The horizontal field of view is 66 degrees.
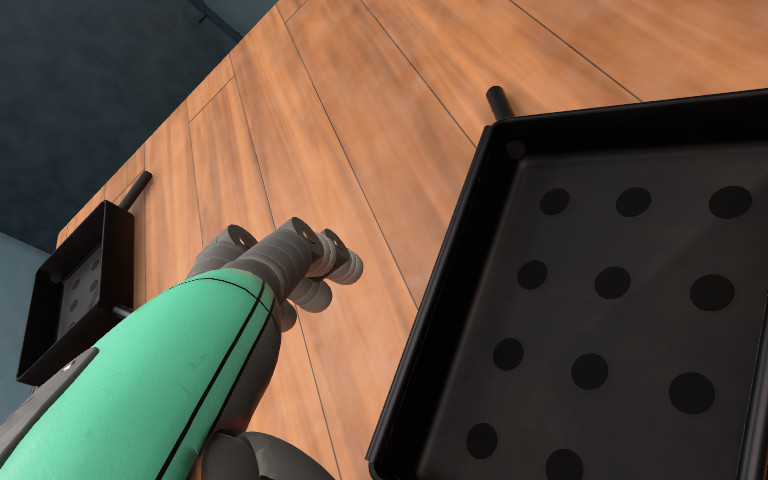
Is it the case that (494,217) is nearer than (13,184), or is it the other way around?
(494,217)

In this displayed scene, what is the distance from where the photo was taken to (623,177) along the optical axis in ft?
1.284

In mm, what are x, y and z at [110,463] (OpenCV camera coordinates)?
(-36, 30, 79)

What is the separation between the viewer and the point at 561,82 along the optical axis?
18.66 inches

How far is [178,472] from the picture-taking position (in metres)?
0.084

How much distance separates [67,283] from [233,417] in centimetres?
95.6

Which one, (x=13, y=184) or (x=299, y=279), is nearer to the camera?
(x=299, y=279)

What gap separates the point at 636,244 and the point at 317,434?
0.900 ft

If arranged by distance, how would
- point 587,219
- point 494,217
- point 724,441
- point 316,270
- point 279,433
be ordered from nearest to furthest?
1. point 316,270
2. point 724,441
3. point 587,219
4. point 494,217
5. point 279,433

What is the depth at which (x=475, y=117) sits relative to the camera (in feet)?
1.703

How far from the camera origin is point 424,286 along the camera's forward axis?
46.5cm

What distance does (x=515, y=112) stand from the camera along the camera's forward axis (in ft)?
1.610

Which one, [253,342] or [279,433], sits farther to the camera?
[279,433]

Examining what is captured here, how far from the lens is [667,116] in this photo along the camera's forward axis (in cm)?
35.2

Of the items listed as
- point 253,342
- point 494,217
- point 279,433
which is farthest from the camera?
point 279,433

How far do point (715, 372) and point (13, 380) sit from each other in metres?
1.663

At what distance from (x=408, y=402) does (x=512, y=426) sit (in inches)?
2.57

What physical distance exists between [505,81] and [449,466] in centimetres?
32.3

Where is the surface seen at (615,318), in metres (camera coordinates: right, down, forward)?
(0.137, 0.046, 0.350)

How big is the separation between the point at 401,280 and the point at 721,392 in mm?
246

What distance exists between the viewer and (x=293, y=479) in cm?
9.5

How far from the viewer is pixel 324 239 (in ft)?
0.658

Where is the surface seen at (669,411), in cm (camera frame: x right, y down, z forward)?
(14.9, 8.9, 30.8)
